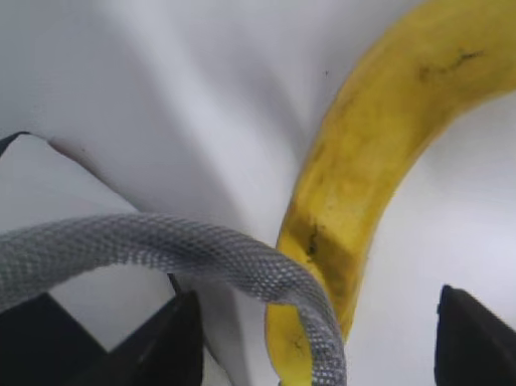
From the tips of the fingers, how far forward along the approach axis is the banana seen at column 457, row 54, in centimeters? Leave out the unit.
4.1

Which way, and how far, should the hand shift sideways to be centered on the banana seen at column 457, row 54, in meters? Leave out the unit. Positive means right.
0.039

